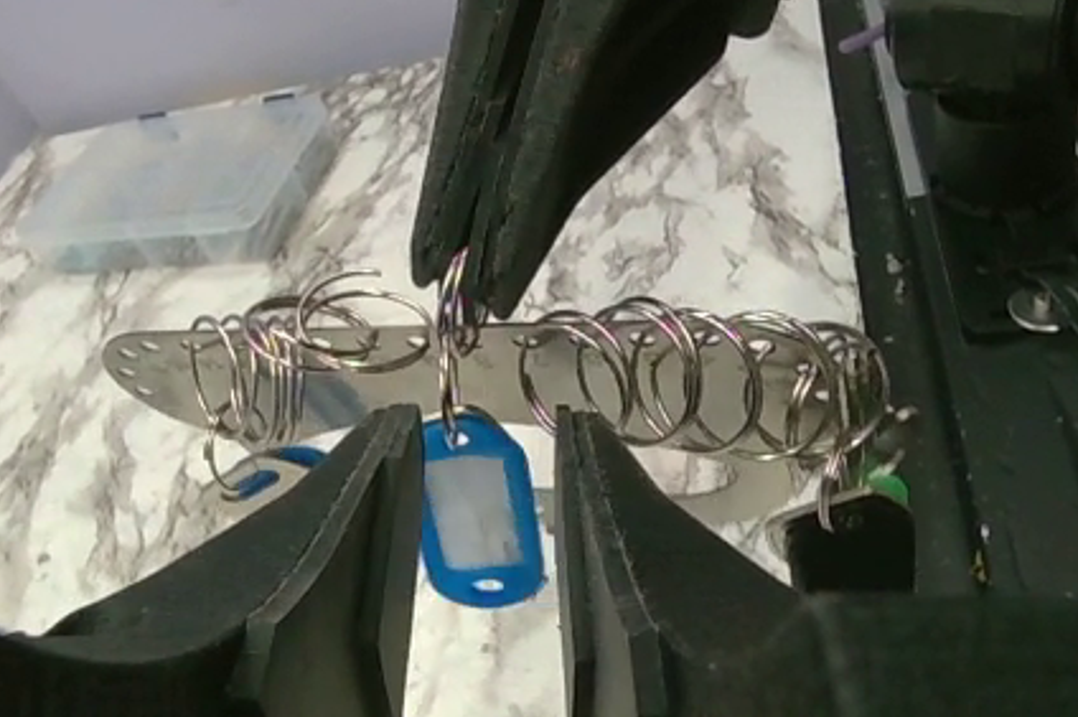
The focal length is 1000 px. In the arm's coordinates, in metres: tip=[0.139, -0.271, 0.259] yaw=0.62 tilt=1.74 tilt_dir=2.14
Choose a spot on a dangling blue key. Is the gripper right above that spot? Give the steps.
Dangling blue key: at (481, 527)
Going straight down, the gripper lands at: (520, 502)
Gap right in the image ≈ -0.008 m
Gap up in the image ≈ -0.002 m
Image right, in the arm's axes = (cos(yaw), sin(yaw)) = (cos(0.62), sin(0.62)) = (0.814, 0.581)
Image up, in the arm's axes = (-sin(yaw), cos(yaw)) = (-0.581, 0.814)
Move = gap right × image right + gap up × image up = -0.008 × (0.814, 0.581) + (-0.002) × (-0.581, 0.814) = (-0.005, -0.006) m
Target = tip + move = (0.139, -0.271) + (-0.005, -0.006) = (0.134, -0.277) m
Length of the move = √((-0.005)² + (-0.006)²) = 0.008 m
Lined up (within 0.02 m)? 0.008 < 0.02, so yes
